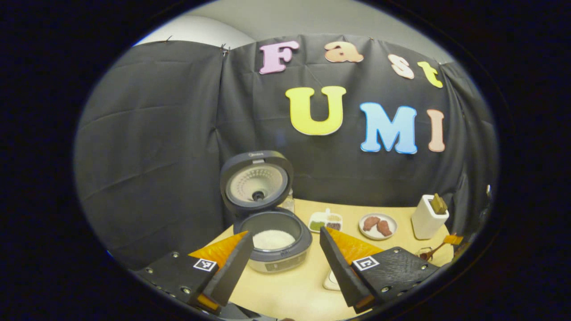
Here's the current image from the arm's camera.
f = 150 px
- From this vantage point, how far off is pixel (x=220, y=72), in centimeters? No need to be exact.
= 86
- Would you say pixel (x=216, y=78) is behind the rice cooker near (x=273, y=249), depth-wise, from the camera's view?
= yes
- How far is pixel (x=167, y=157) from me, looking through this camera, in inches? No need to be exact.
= 25
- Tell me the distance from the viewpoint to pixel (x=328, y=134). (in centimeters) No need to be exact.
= 77
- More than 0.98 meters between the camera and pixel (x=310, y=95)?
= no
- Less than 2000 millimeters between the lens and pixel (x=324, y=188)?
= yes
